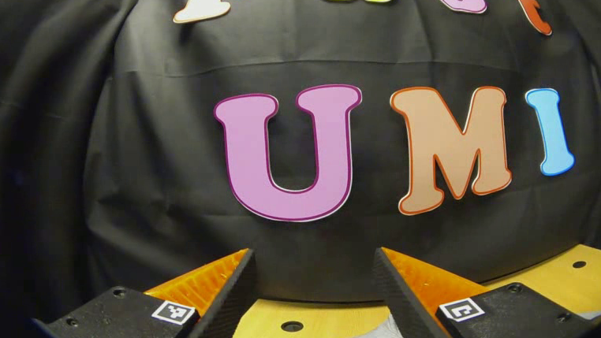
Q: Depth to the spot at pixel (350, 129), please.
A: 54.3cm
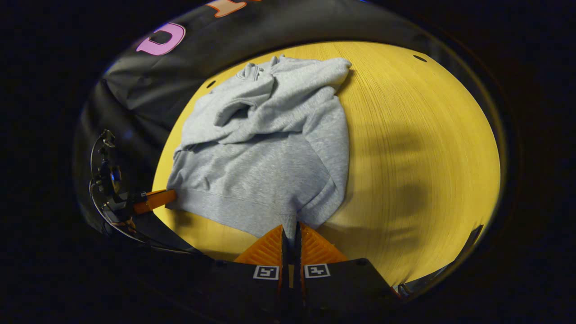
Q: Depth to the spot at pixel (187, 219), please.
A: 24.8cm
